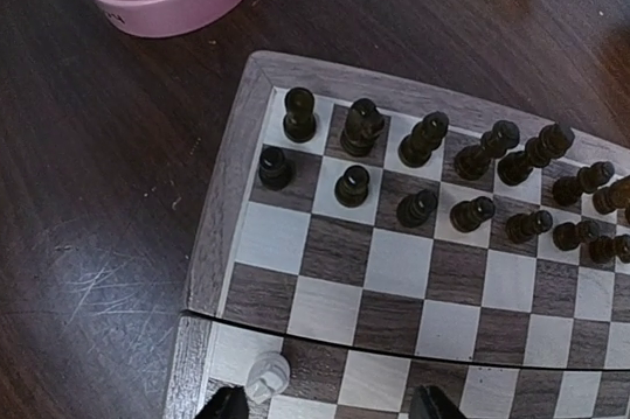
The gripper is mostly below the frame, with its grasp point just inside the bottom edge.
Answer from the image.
| end effector lateral offset to the board at (x=295, y=264) | left by 1.5 centimeters |
| fingertip line-up move for the pink bowl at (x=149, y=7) | left by 10.5 centimeters, then up by 10.9 centimeters |
| gripper approach distance the board at (x=295, y=264) | 9.2 centimeters |
| the pink bowl depth (from camera) | 20.1 centimeters |
| forward reach from the jaw tips to the square wooden chessboard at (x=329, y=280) | 8.9 centimeters |
